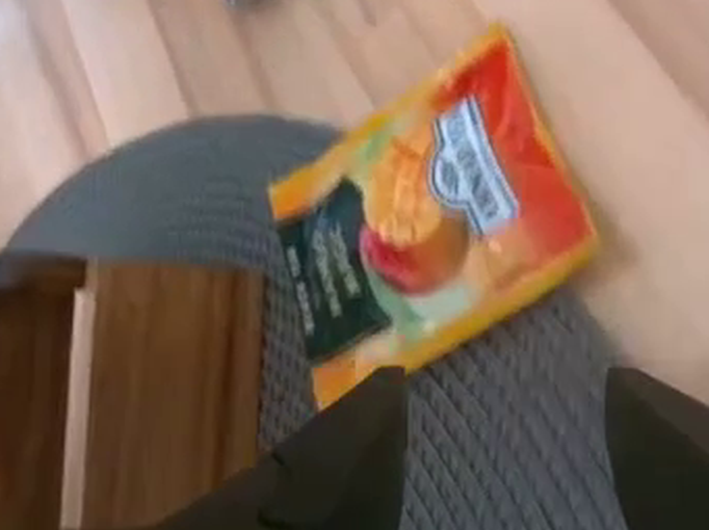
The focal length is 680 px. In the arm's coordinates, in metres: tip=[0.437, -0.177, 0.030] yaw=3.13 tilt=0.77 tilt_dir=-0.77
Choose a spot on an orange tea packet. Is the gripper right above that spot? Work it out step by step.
Orange tea packet: at (427, 215)
Where the gripper would land: (590, 391)
Error right in the picture ≈ -0.033 m
Error up in the picture ≈ 0.039 m
Picture right, in the arm's axes = (cos(yaw), sin(yaw)) = (cos(3.13), sin(3.13)) = (-1.000, 0.012)
Picture up, in the arm's axes = (-sin(yaw), cos(yaw)) = (-0.012, -1.000)
Move = error right × picture right + error up × picture up = -0.033 × (-1.000, 0.012) + 0.039 × (-0.012, -1.000) = (0.033, -0.039) m
Target = tip + move = (0.437, -0.177) + (0.033, -0.039) = (0.470, -0.216) m
Distance to move = √(0.033² + (-0.039)²) = 0.051 m
Lined up (within 0.02 m)? 0.051 ≥ 0.02, so no
